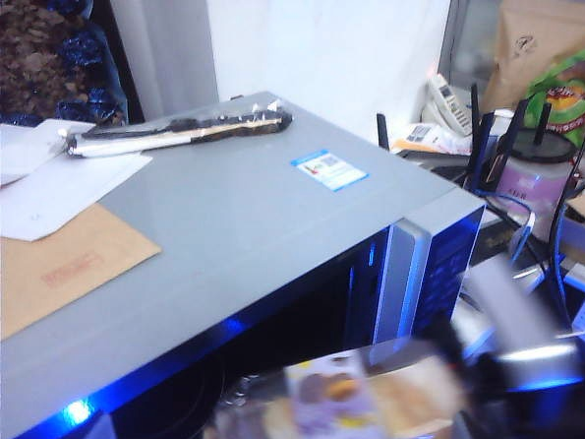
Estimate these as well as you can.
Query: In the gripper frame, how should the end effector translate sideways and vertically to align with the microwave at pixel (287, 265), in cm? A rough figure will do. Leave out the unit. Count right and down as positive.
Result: (-2, 9)
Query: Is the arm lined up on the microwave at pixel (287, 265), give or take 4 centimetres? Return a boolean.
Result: false
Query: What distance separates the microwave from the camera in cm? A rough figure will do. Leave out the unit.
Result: 31
